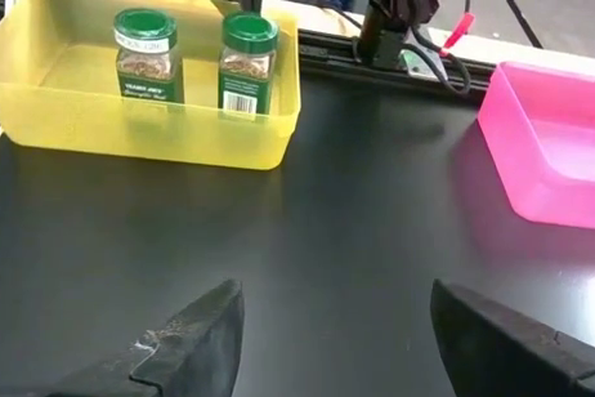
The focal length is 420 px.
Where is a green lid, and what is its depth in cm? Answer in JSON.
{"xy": [249, 31], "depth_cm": 32.4}
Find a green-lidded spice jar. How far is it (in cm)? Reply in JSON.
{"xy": [148, 58], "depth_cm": 30.7}
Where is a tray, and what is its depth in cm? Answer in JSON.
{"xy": [569, 124], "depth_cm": 52.3}
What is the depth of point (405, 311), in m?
0.321
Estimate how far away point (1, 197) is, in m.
0.319
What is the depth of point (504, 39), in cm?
257.7
